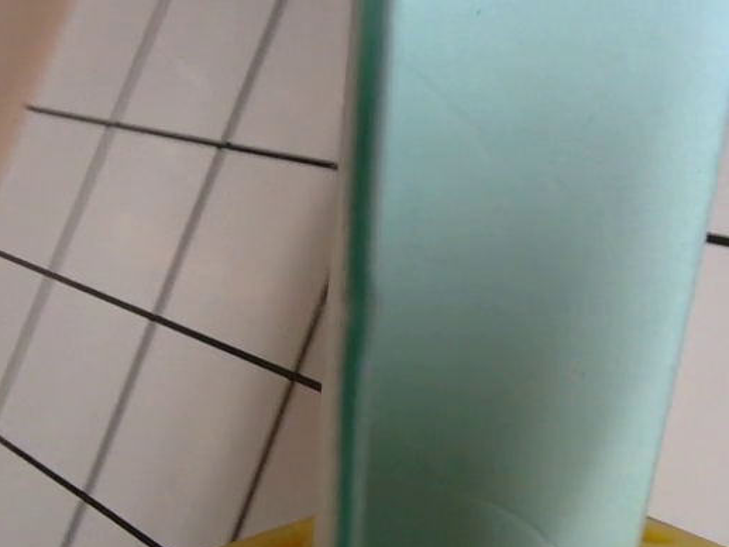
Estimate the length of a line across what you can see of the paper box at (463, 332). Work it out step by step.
Physical size ~ 3.8 cm
Opposite edges: (339, 324), (678, 348)
Apparent size = sqrt((678 - 339)**2 + (348 - 324)**2) = 340 px
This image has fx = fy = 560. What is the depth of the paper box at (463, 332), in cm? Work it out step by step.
Depth = focal length * physical size / apparent size = 560 * 3.8 / 340 = 6.3 cm
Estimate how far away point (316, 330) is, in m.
0.252
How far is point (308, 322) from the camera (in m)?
0.255
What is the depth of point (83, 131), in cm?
35.3
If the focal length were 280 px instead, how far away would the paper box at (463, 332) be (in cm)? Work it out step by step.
Depth = focal length * physical size / apparent size = 280 * 3.8 / 340 = 3.1 cm
